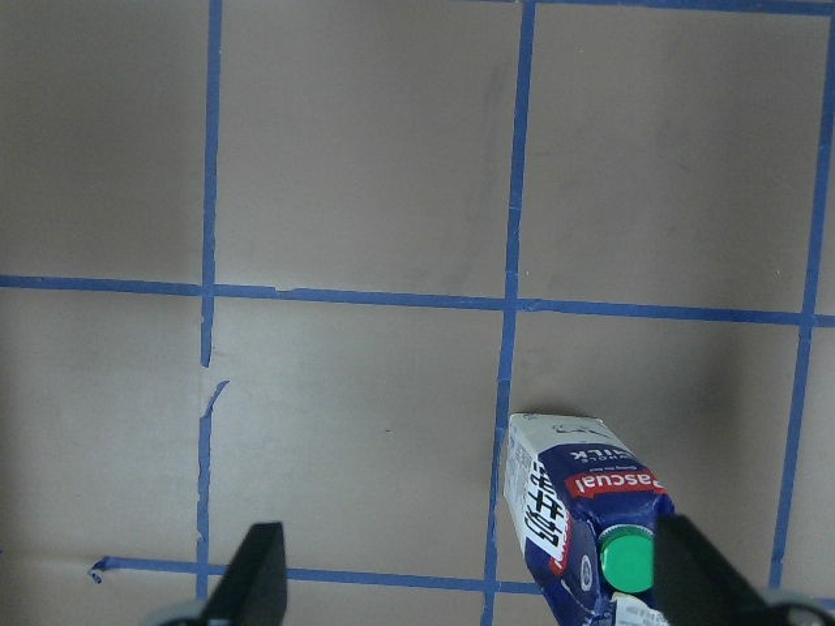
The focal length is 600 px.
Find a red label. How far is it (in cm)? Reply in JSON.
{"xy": [583, 485], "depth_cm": 33.0}
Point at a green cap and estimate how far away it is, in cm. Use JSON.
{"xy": [624, 544], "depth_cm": 30.6}
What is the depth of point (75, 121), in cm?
47.8
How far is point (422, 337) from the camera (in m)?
0.491
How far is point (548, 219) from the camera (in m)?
0.479
